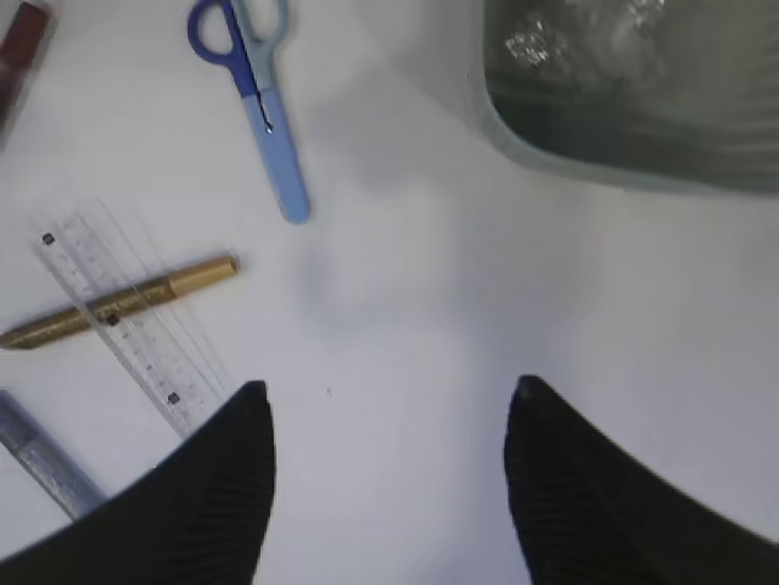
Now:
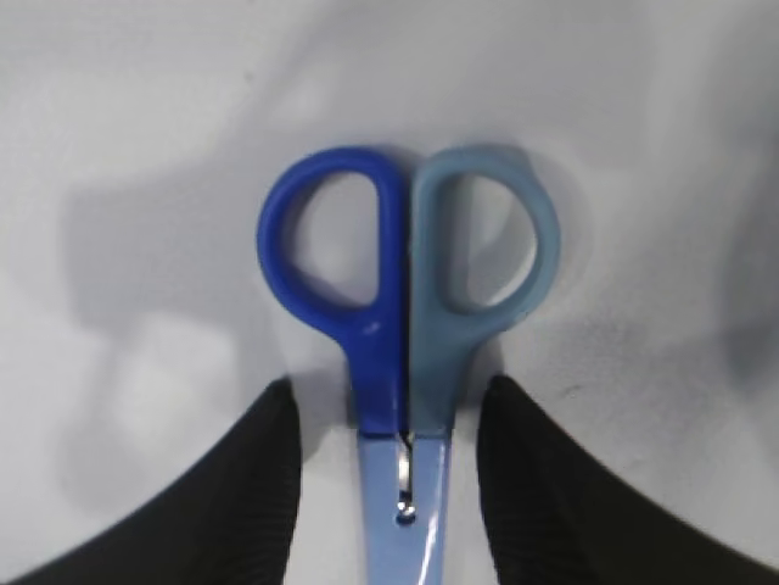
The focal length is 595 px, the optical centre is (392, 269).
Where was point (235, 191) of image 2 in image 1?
[182, 29]
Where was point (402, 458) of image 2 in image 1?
[258, 103]
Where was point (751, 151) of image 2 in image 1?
out of view
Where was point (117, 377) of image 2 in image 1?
[154, 112]
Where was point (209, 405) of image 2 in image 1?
[190, 114]
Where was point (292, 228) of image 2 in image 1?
[204, 36]
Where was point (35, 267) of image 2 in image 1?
[120, 76]
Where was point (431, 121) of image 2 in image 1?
out of view
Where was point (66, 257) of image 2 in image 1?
[130, 69]
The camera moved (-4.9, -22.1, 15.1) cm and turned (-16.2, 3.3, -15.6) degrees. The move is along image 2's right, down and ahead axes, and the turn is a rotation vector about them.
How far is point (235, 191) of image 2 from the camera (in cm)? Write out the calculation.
In image 1: (182, 29)
Lens distortion: small
Without the rotation = (182, 29) rotated by (16.2, -3.3, 15.6) degrees = (212, -274)
Parallax in y = -274 - 191 = -465 px
Pixels from centre = -274 - 269 = -543 px
Depth = (focal length * move down - pixels from centre * move ahead) / parallax = (595 * (-22.1) - (-543) * 15.1) / (-465) = (-13149.5 - (-8199.3)) / (-465) = -4950.2 / (-465) = 10.6 cm
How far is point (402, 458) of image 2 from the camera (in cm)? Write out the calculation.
In image 1: (258, 103)
Lens distortion: small
Without the rotation = (258, 103) rotated by (16.2, -3.3, 15.6) degrees = (283, -144)
Parallax in y = -144 - 458 = -602 px
Pixels from centre = -144 - 269 = -413 px
Depth = (focal length * move down - pixels from centre * move ahead) / parallax = (595 * (-22.1) - (-413) * 15.1) / (-602) = (-13149.5 - (-6236.3)) / (-602) = -6913.2 / (-602) = 11.5 cm
